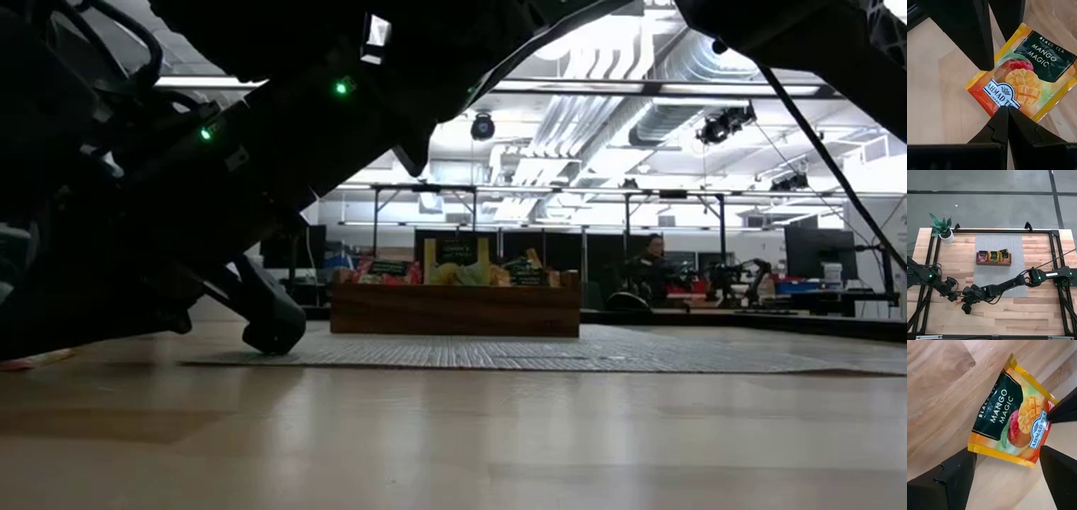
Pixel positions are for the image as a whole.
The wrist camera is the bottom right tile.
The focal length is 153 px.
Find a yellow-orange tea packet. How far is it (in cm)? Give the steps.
Pixel: (1009, 415)
Edge pixels: (998, 458), (1033, 377)
Size in pixels = √((1033 - 998)² + (458 - 377)²) = 88 px
Real size ≈ 6.1 cm
Depth = focal length · real size / size in pixels = 153 · 6.1 / 88 = 10.6 cm
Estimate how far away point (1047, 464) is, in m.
0.092
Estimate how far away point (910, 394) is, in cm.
7.2
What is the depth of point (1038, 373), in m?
0.105
